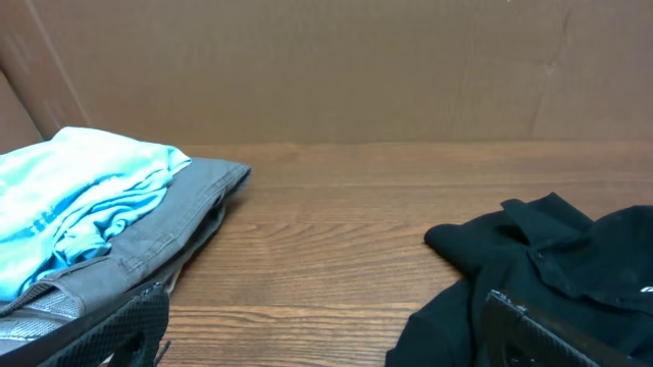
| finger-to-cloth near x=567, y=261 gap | 0.325 m |
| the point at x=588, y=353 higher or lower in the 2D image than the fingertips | lower |
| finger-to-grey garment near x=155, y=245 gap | 0.239 m |
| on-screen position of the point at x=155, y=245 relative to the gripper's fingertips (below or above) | above |
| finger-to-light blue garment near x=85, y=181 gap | 0.312 m |
